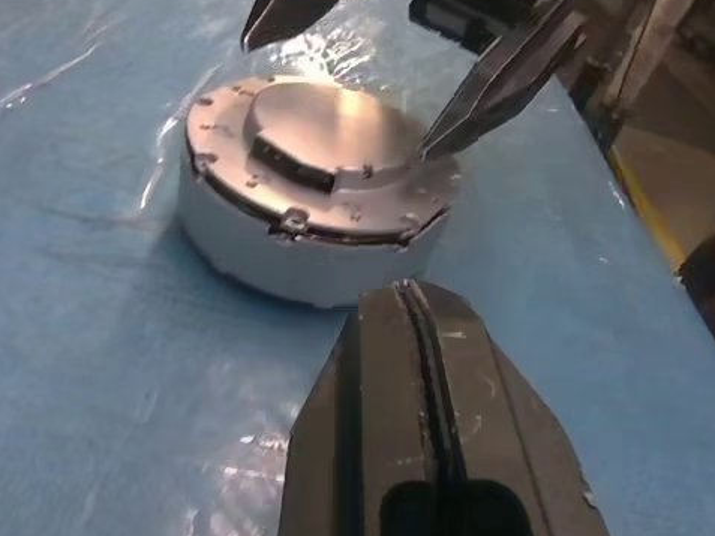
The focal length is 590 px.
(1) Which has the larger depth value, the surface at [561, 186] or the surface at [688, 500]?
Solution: The surface at [561, 186]
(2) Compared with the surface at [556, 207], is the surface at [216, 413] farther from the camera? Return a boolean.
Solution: False
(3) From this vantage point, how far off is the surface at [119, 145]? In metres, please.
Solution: Around 0.231 m
